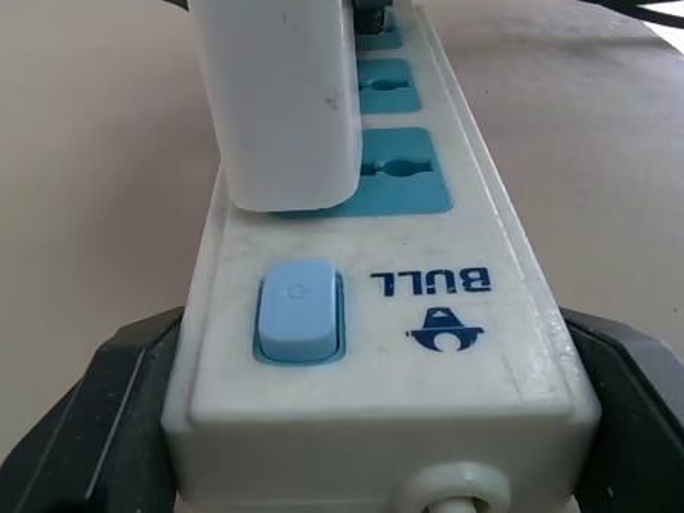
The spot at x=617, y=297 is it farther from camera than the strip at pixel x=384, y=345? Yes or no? Yes.
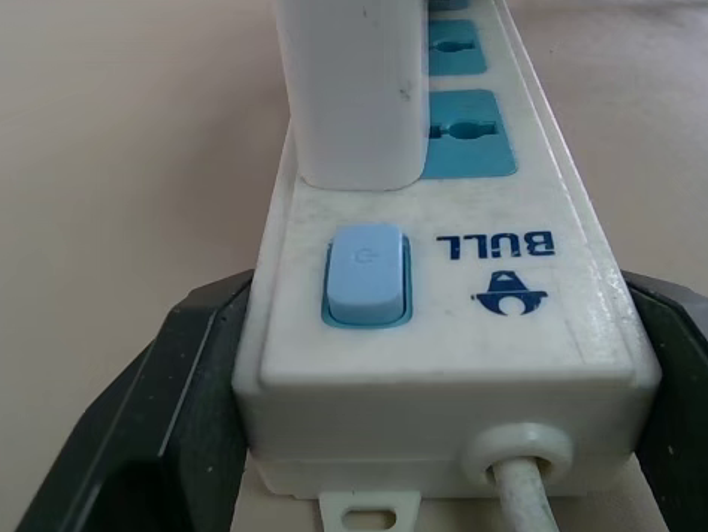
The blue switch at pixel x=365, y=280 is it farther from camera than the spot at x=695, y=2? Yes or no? No.
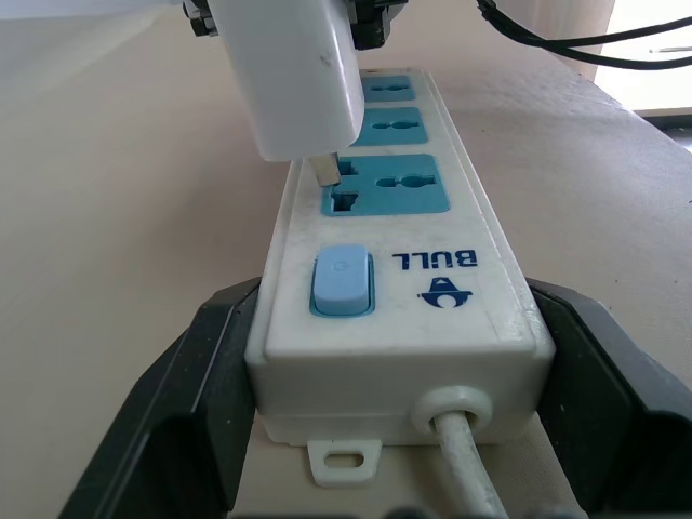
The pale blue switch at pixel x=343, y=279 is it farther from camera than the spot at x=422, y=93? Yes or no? No.
